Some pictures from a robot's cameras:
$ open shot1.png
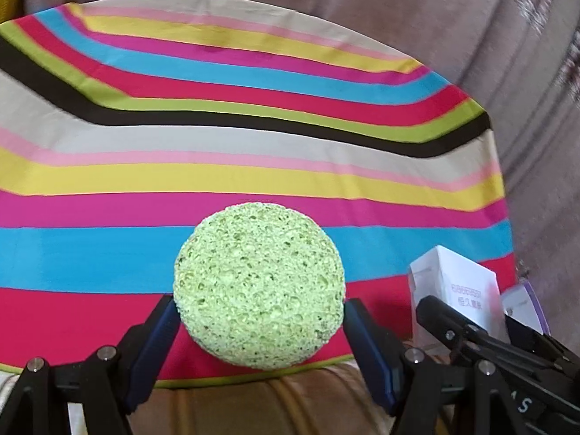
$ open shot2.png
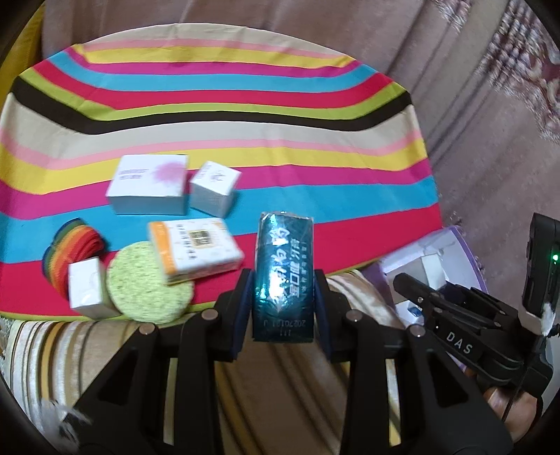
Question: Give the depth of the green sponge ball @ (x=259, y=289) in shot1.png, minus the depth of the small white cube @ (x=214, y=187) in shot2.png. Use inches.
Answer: -3.8 inches

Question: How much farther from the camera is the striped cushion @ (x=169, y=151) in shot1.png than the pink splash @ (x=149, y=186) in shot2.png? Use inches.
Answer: 4.0 inches

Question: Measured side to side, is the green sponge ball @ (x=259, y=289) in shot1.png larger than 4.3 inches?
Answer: No

